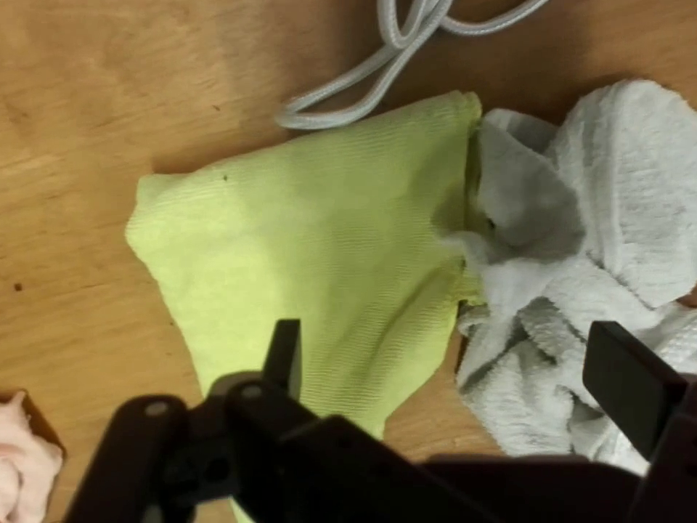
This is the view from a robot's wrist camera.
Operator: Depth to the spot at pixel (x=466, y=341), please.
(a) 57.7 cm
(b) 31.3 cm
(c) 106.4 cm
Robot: b
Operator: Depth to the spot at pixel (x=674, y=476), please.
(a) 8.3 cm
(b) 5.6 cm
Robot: a
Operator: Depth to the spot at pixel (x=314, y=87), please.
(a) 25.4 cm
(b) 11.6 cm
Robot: a
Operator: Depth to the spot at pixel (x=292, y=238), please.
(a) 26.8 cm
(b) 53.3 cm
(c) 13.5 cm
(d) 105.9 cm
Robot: a
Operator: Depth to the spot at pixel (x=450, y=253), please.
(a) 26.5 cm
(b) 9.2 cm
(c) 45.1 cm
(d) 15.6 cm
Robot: a
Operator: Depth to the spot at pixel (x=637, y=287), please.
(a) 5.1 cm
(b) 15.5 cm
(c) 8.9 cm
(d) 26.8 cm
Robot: d
